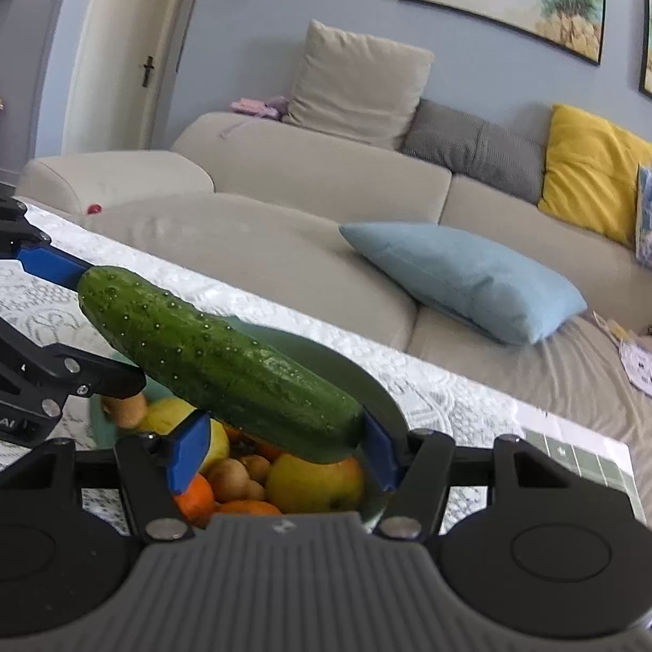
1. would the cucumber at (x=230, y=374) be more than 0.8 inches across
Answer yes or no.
yes
